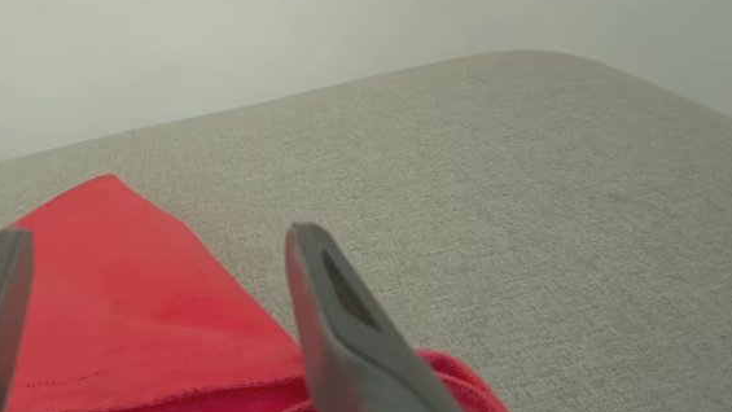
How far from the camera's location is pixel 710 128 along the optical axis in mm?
417

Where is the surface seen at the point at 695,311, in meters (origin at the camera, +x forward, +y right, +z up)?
(0.268, 0.117, -0.039)

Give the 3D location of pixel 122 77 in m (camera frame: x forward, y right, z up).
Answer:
(0.596, -0.234, 0.129)

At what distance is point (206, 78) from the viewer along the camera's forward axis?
62.6cm

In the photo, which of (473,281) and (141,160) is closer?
(473,281)

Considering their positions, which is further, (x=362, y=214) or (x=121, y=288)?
(x=362, y=214)

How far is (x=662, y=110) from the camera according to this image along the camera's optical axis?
1.438 ft

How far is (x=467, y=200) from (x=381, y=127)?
4.02 inches

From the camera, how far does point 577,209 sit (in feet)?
1.074

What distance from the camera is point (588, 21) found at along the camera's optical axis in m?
0.741

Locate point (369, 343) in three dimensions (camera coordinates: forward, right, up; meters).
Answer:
(0.087, 0.001, -0.018)

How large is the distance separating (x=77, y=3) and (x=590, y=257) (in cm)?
48.5

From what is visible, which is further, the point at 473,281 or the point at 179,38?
the point at 179,38

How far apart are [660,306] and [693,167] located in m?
0.122

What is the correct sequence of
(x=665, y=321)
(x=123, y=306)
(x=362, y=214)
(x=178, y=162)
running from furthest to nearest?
(x=178, y=162) > (x=362, y=214) > (x=665, y=321) > (x=123, y=306)

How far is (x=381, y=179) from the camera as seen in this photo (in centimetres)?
35.3

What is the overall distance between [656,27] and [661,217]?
51.1cm

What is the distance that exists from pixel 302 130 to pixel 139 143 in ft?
0.378

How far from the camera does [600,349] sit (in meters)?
0.251

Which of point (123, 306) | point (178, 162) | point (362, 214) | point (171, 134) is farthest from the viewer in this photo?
point (171, 134)

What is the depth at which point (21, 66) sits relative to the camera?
55.7 centimetres

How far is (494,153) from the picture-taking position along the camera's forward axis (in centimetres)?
37.8

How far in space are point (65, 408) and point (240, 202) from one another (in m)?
0.180
